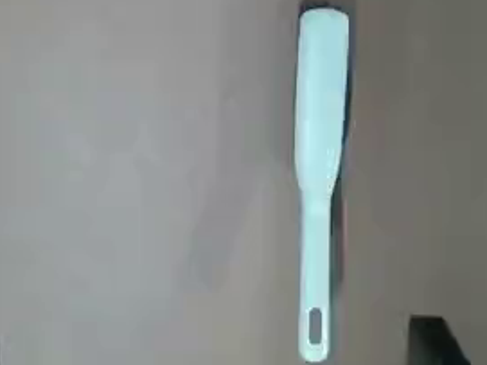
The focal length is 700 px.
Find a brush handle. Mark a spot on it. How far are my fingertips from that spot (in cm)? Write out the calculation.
Where the fingertips would meet: pixel (207, 328), depth ≈ 15.6 cm
Brush handle: pixel (315, 209), depth ≈ 55.4 cm
Ahead = object depth - fingertip depth = 55.4 - 15.6 = 39.8 cm
Right of the fingertips ≈ 6.5 cm
Down from the fingertips ≈ 3.5 cm
Distance = √(ahead² + right² + down²) = √(39.8² + 6.5² + 3.5²) = 40.5 cm
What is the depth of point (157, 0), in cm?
59.1
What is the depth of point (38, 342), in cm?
63.3
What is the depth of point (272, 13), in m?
0.59
